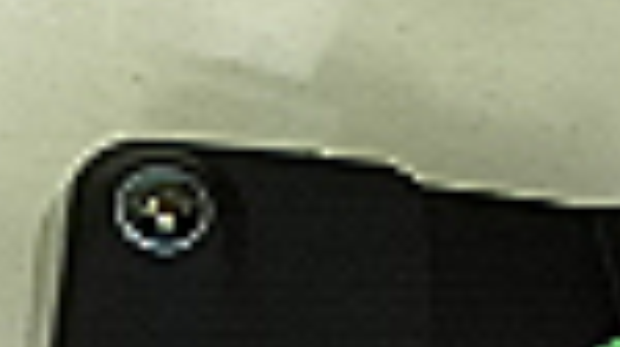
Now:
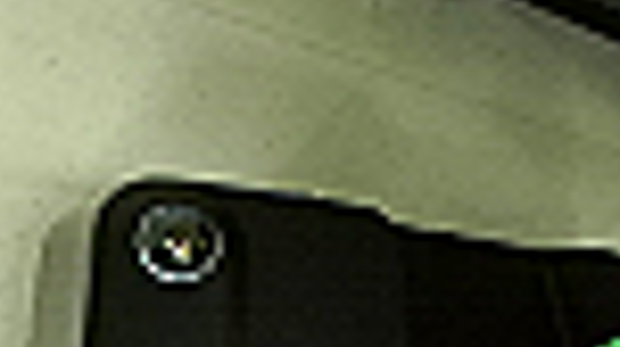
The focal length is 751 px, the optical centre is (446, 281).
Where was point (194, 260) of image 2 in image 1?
[180, 227]
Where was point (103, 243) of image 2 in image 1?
[78, 214]
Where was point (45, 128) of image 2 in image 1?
[65, 105]
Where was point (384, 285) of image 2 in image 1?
[400, 250]
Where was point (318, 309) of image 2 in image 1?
[322, 279]
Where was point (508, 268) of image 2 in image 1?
[552, 225]
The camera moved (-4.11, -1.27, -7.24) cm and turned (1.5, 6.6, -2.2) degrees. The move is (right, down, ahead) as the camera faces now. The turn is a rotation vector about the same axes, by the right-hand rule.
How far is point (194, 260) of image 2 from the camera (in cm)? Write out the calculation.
Same point in image 1: (180, 227)
Lens distortion: small
Without the rotation = (180, 227) rotated by (-1.5, -6.6, 2.2) degrees = (81, 232)
Disparity in x = 81 - 194 = -113 px
Pixels from centre = 81 - 446 = -365 px
Depth = (focal length * move right - pixels from centre * move ahead) / disparity = (751 * (-4.11) - (-365) * (-7.24)) / (-113) = (-3086.61 - 2642.6) / (-113) = -5729.21 / (-113) = 50.7 cm
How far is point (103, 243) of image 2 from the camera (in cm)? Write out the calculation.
Same point in image 1: (78, 214)
Lens distortion: small
Without the rotation = (78, 214) rotated by (-1.5, -6.6, 2.2) degrees = (-32, 213)
Disparity in x = -32 - 103 = -135 px
Pixels from centre = -32 - 446 = -478 px
Depth = (focal length * move right - pixels from centre * move ahead) / disparity = (751 * (-4.11) - (-478) * (-7.24)) / (-135) = (-3086.61 - 3460.72) / (-135) = -6547.33 / (-135) = 48.5 cm
